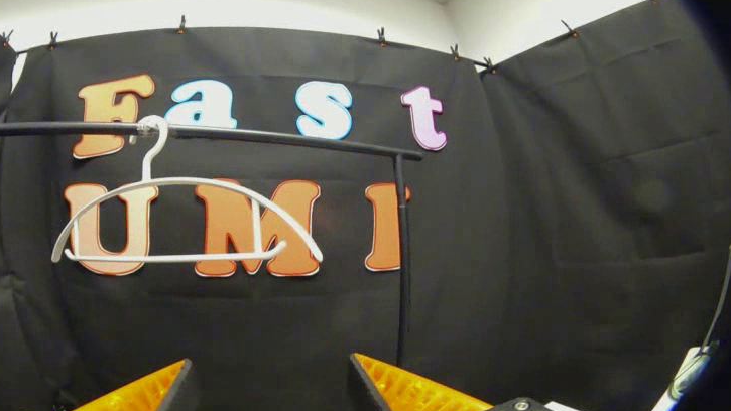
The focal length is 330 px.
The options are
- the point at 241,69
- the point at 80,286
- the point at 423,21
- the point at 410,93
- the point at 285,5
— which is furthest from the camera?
the point at 423,21

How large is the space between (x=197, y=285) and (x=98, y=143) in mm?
631

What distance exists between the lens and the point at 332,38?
3.608 feet

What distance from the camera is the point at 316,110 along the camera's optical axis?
3.336ft

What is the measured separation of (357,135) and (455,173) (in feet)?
1.30

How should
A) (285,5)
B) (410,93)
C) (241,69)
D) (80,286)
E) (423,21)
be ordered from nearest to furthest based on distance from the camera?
(80,286) → (241,69) → (410,93) → (285,5) → (423,21)

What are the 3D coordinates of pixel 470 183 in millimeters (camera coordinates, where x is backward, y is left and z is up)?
(-1182, -405, 91)

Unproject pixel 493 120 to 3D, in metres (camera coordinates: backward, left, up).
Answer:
(-1.303, -0.589, 0.408)

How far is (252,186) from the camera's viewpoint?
916mm

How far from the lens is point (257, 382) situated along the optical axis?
830 mm

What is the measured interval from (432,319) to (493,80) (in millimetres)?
1152

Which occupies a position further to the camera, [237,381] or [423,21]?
[423,21]

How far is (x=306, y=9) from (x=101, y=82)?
52.94 inches

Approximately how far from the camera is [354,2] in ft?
5.77

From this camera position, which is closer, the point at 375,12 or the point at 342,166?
the point at 342,166

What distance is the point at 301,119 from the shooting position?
997 mm

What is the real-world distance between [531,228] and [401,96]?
0.75 m

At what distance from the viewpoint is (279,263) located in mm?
896

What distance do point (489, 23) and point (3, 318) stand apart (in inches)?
120.39

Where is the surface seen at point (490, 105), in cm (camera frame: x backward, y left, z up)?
(-132.0, -59.4, 49.2)

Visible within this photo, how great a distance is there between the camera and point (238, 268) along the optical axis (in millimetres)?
859

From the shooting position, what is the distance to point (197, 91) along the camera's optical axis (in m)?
0.89

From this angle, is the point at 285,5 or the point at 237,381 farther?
the point at 285,5
